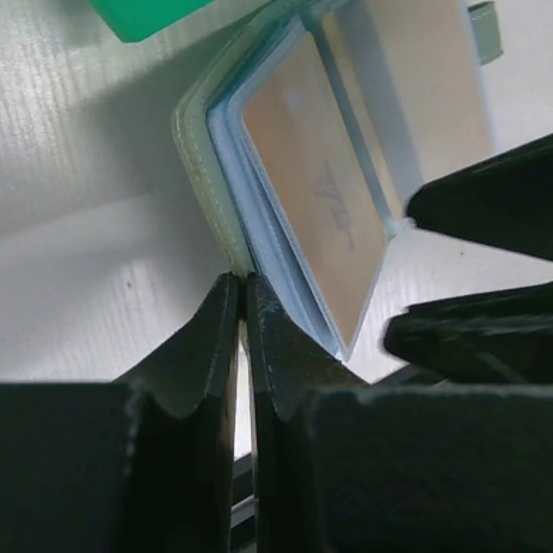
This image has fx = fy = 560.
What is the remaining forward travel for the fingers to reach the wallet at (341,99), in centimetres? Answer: 6.3 cm
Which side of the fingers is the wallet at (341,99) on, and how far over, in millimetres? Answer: 31 mm right
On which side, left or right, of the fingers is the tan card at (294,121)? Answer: right
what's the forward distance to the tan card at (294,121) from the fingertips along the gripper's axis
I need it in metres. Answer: 0.037 m
